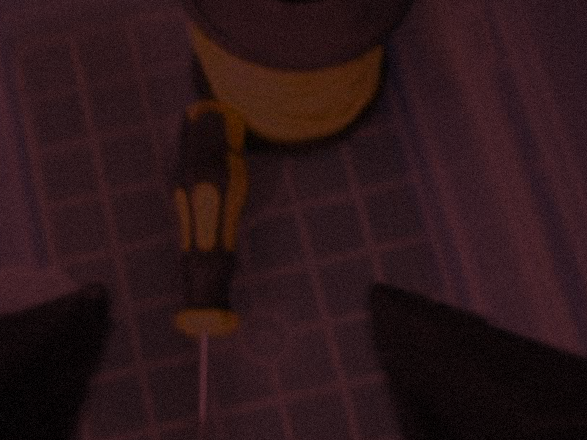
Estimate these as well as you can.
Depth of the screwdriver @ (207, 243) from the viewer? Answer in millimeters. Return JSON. {"estimate_mm": 337}
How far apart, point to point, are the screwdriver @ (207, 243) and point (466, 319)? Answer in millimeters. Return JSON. {"estimate_mm": 214}
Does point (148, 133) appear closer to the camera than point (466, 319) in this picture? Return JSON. {"estimate": false}
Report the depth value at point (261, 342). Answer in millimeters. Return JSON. {"estimate_mm": 363}
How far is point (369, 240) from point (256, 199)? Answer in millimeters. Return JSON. {"estimate_mm": 48}
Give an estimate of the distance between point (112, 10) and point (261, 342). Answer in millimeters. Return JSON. {"estimate_mm": 157}
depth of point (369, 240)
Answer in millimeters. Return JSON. {"estimate_mm": 369}
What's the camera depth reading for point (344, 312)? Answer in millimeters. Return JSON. {"estimate_mm": 363}
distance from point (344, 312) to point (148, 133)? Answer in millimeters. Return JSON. {"estimate_mm": 111}
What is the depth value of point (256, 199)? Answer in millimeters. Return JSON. {"estimate_mm": 378}
